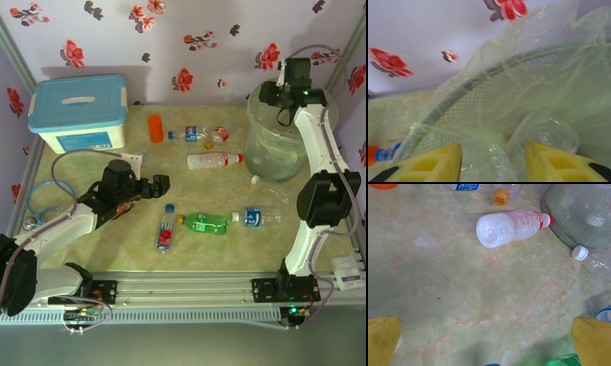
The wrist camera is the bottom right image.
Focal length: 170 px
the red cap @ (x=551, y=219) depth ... 15 inches.
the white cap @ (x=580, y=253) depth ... 15 inches.
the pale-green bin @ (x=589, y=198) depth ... 13 inches.
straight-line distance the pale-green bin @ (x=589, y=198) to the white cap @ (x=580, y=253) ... 4 inches.
